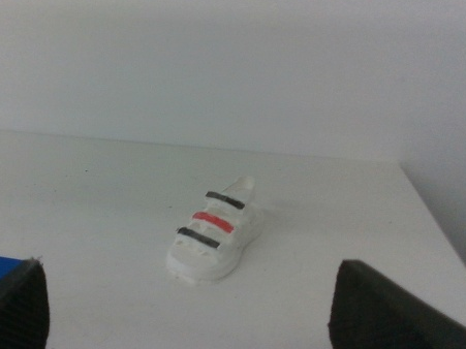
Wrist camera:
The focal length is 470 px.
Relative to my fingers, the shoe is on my right.
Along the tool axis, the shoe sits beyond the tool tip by 0.27 meters.
